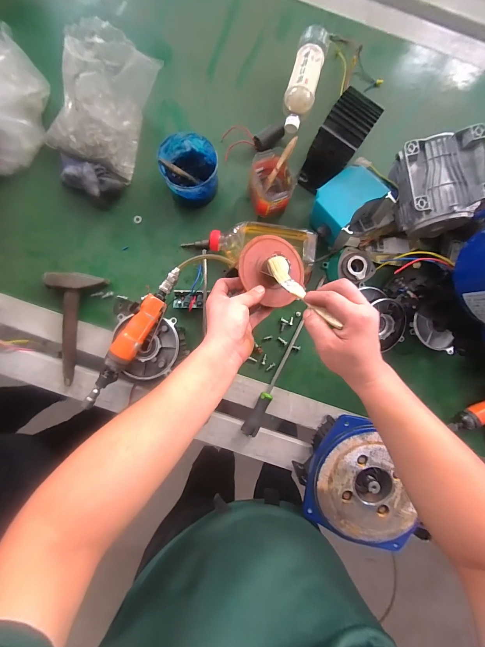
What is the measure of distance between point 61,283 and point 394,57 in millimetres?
923

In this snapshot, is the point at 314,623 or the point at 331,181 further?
the point at 331,181

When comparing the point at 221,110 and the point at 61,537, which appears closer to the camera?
the point at 61,537

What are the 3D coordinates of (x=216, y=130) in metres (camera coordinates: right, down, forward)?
(-0.061, -0.443, 0.629)

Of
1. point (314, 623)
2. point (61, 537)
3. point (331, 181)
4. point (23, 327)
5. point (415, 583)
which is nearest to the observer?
point (61, 537)

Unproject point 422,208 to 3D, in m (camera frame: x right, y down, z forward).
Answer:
(0.329, -0.209, 0.500)

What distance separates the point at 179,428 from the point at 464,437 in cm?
67.1

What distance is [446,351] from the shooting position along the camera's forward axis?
61.3 cm

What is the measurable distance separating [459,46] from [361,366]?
0.87 meters

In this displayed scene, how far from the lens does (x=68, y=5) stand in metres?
0.61

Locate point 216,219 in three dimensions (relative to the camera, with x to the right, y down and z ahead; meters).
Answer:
(-0.059, -0.240, 0.632)

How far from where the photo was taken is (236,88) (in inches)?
24.95

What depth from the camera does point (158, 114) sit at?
0.60 metres

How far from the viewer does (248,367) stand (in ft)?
2.02

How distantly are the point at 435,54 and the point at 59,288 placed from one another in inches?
39.92

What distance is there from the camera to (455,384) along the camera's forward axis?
2.016ft

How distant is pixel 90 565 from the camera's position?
0.26 metres

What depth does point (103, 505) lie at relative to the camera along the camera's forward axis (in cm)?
26.6

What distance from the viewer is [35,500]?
26.5cm

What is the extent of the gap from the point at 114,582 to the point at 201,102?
1007 millimetres

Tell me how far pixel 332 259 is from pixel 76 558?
2.013ft

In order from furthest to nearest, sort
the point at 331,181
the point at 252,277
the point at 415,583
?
the point at 415,583, the point at 331,181, the point at 252,277

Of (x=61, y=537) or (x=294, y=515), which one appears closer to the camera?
(x=61, y=537)
